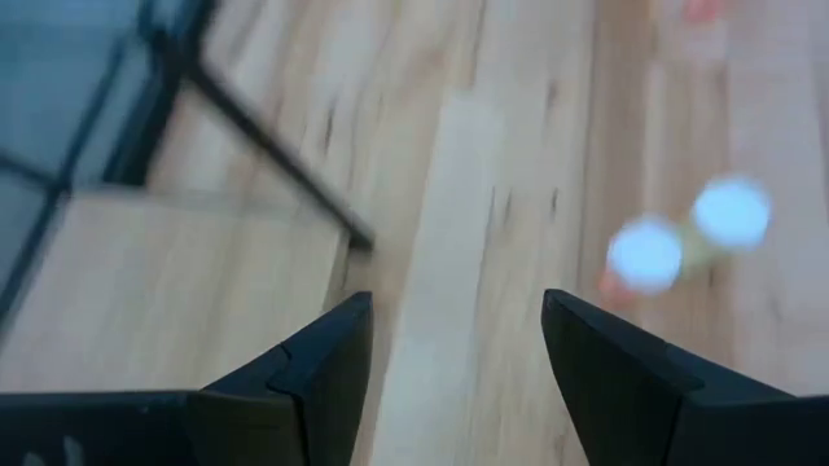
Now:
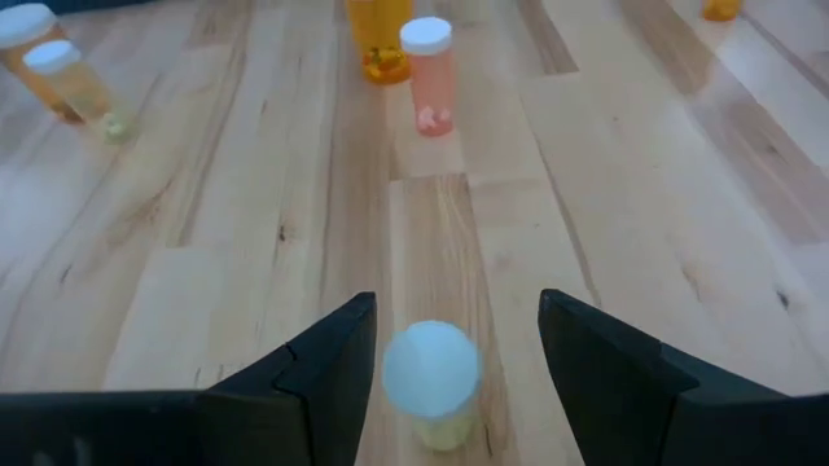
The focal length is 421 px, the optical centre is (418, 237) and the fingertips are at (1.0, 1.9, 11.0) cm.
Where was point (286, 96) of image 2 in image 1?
out of view
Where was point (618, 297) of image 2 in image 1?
out of view
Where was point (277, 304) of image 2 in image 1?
[550, 165]
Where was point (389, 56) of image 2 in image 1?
out of view
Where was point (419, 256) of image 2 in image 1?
[672, 135]
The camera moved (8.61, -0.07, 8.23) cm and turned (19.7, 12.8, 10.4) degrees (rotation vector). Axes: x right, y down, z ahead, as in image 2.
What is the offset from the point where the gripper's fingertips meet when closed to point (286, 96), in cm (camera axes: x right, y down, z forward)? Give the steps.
In image 1: out of view, so can't triangulate
Depth ≈ 29.8 cm
Right of the camera = (x - centre x) × depth / focal length = (286 - 418) × 29.8 / 421 = -9.3 cm
Down from the camera = (y - centre y) × depth / focal length = (96 - 237) × 29.8 / 421 = -10.0 cm
Offset = (right, down, depth) - fingertips = (-9.3, -10.0, 29.8) - (1.0, 1.9, 11.0) = (-10.3, -11.9, 18.8) cm
Would the fingertips close on that exact spot? no
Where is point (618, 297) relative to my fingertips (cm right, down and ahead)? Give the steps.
In image 1: out of view, so can't triangulate
Depth ≈ 18.2 cm
Right of the camera = (x - centre x) × depth / focal length = (618 - 418) × 18.2 / 421 = 8.6 cm
Down from the camera = (y - centre y) × depth / focal length = (297 - 237) × 18.2 / 421 = 2.6 cm
Offset = (right, down, depth) - fingertips = (8.6, 2.6, 18.2) - (1.0, 1.9, 11.0) = (7.6, 0.7, 7.2) cm
Would the fingertips close on that exact spot? no
